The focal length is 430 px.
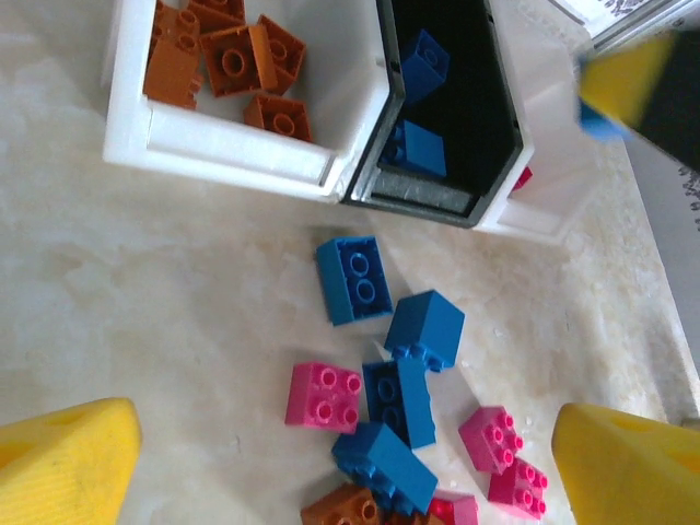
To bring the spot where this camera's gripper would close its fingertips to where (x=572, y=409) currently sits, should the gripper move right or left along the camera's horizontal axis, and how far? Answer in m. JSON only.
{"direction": "right", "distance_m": 0.046}

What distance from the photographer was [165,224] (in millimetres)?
212

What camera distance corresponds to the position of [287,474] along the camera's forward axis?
0.213m

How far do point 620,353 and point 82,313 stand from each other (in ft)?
1.662

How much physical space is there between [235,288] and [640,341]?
0.500 m

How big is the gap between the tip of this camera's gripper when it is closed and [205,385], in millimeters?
128

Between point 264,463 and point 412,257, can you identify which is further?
point 412,257

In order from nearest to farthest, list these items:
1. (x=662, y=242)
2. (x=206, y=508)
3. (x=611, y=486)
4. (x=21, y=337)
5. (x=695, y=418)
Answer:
(x=611, y=486)
(x=21, y=337)
(x=206, y=508)
(x=695, y=418)
(x=662, y=242)

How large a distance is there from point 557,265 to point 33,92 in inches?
17.28

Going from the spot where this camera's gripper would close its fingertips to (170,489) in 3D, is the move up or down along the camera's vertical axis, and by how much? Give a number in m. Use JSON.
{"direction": "down", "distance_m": 0.061}

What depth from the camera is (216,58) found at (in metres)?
0.230

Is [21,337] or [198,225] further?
[198,225]

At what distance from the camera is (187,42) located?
21.9 cm

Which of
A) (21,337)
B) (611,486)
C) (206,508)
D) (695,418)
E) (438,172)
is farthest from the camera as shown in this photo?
(695,418)

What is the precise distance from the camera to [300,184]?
0.225 m

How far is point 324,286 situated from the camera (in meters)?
0.254

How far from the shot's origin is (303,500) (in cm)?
21.5

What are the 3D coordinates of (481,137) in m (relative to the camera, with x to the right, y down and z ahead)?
(0.099, -0.091, 0.304)

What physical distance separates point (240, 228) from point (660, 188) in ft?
2.433

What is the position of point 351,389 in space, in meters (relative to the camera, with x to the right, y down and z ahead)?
(0.005, 0.065, 0.226)

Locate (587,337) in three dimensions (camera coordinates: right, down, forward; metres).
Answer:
(0.248, 0.072, 0.431)

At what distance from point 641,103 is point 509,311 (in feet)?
0.750

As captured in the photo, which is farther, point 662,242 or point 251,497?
point 662,242

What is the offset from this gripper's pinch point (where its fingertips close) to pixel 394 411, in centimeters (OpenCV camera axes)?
(2.8, 4.6, 14.4)

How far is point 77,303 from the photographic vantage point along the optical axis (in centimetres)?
18.0

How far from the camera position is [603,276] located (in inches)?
19.35

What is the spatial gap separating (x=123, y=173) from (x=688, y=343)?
0.792 meters
